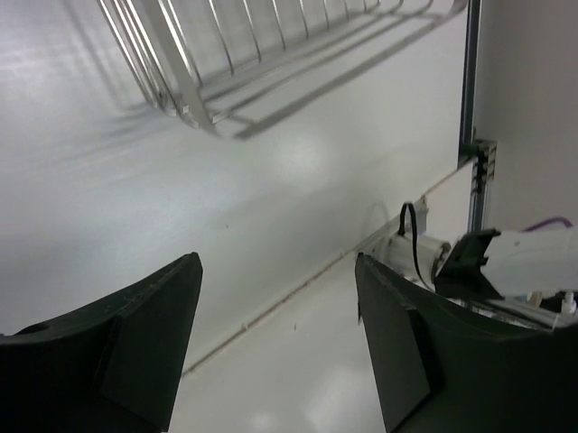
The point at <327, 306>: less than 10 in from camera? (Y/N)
N
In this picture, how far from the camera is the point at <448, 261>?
about 18.5 in
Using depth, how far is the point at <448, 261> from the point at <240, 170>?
about 12.3 in
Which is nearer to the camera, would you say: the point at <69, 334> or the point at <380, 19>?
the point at <69, 334>
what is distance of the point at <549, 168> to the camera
about 30.0 in
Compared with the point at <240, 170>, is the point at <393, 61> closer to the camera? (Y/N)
N
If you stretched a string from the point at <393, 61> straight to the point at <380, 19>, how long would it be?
about 2.3 in
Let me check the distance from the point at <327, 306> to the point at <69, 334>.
about 16.3 in
